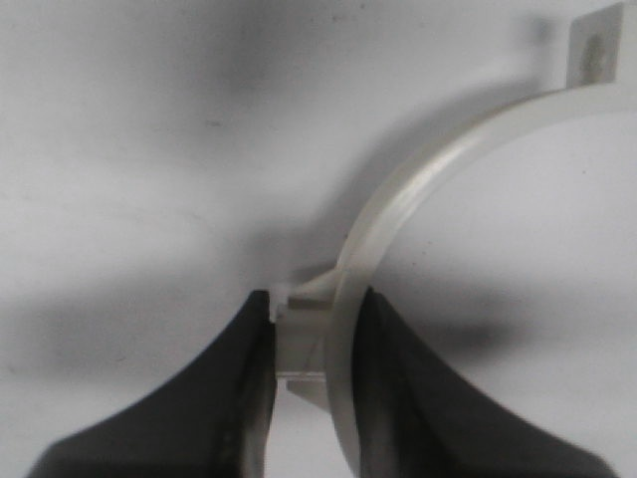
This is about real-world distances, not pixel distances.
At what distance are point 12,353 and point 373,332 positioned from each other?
9.3cm

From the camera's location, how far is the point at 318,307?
0.392 ft

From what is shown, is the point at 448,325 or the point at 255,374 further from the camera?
the point at 448,325

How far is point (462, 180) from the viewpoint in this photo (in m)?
0.134

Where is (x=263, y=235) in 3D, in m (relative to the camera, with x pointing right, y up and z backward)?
(-0.015, -0.005, -0.129)

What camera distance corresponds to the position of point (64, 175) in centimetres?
11.7

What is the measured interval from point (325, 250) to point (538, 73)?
7.3 cm

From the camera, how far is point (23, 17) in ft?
0.352

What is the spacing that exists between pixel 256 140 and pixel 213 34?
26 mm

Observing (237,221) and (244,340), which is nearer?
(244,340)

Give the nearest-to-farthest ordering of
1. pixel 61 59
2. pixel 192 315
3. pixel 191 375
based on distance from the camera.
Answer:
pixel 191 375 < pixel 61 59 < pixel 192 315

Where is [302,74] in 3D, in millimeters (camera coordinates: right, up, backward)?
(-4, 35, -120)

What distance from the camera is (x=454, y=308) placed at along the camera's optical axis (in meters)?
0.145

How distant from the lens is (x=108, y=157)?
0.118m

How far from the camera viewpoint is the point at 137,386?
13.4cm

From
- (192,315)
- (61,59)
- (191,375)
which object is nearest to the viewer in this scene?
(191,375)

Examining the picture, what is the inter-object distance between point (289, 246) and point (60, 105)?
64 mm

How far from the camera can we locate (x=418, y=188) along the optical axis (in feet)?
0.375

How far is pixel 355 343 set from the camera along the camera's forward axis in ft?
0.387

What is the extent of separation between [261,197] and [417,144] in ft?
0.143

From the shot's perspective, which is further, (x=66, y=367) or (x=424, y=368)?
(x=66, y=367)

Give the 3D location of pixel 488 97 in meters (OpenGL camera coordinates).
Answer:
(0.044, 0.031, -0.129)

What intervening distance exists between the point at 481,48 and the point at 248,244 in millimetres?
78
